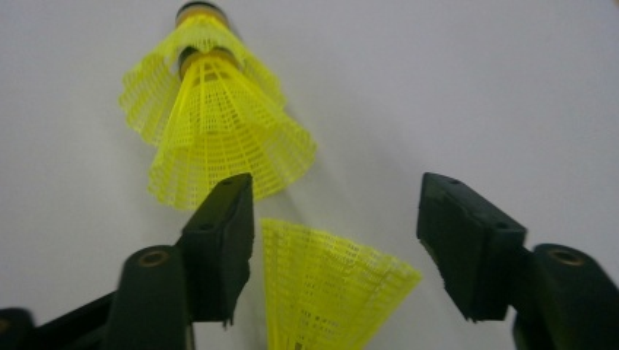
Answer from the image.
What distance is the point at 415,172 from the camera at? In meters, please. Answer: 0.175m
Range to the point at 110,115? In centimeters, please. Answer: 15.6cm
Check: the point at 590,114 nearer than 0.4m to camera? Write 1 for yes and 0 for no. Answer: 1
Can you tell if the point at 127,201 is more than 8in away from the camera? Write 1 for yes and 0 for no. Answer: 0
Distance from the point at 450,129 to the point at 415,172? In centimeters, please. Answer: 3.8cm
